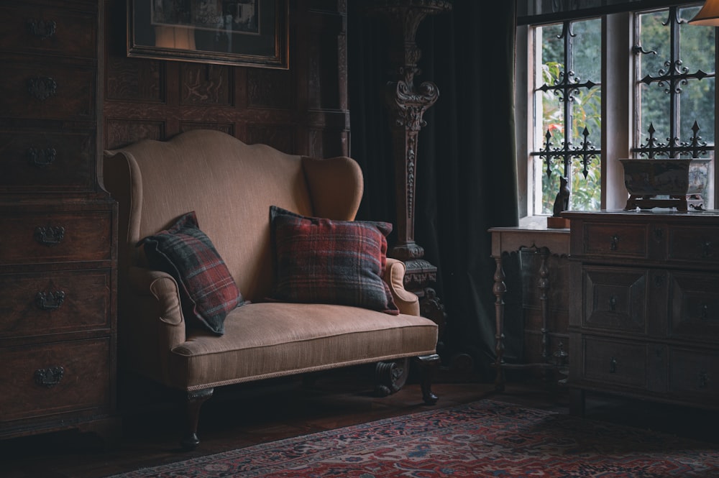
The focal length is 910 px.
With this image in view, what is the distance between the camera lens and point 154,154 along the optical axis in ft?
12.2

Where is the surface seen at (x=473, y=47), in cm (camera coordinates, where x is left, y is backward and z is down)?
(-57, -454, -95)

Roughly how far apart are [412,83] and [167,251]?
1.63 meters

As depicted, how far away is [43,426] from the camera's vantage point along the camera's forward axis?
3072 mm

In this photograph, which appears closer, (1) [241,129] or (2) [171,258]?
(2) [171,258]

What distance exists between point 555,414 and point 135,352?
169 cm

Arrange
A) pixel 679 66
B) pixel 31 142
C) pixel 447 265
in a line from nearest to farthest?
pixel 31 142 → pixel 679 66 → pixel 447 265

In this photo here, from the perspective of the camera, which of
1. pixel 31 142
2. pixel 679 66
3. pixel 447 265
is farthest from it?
pixel 447 265

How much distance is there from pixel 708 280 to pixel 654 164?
21.3 inches

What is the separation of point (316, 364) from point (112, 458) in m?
0.80

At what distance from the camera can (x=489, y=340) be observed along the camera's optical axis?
4543 millimetres

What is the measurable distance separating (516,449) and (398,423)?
0.54m

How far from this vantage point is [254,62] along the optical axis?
4.18 m

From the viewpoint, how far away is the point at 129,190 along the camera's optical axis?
11.3 feet

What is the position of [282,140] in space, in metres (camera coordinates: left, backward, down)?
(0.37, -4.33, -0.47)

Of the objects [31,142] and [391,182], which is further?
[391,182]

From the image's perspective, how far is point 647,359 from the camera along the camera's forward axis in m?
3.46

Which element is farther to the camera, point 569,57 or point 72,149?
point 569,57

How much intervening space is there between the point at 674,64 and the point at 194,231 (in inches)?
87.0

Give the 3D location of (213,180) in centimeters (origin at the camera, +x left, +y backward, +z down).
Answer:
(62, -384, -25)

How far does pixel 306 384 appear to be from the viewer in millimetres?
4277

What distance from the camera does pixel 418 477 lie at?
2889mm

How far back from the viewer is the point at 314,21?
4387 millimetres
